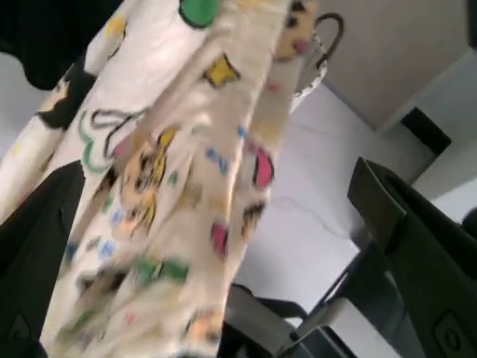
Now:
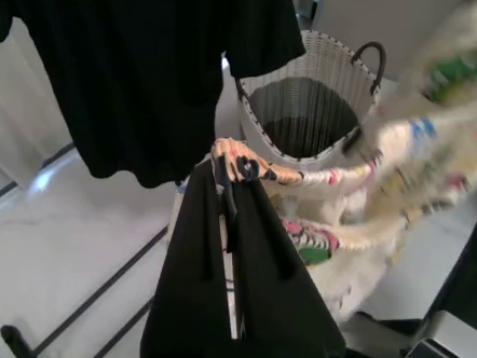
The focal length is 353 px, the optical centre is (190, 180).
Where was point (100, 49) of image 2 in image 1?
out of view
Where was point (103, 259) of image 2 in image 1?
out of view
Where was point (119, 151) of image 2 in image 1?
[8, 18]
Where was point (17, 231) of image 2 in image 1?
out of view
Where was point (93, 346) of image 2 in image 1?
out of view
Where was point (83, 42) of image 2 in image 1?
out of view
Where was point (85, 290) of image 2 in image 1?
out of view
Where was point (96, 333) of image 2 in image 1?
out of view
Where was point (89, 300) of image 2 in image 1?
out of view
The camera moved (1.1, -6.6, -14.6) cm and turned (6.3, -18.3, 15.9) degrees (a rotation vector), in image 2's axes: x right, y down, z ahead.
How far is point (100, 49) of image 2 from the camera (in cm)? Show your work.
Same point in image 1: out of view, so can't triangulate
Depth ≈ 57.3 cm
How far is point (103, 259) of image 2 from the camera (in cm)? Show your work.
Same point in image 1: out of view, so can't triangulate
Depth ≈ 114.6 cm
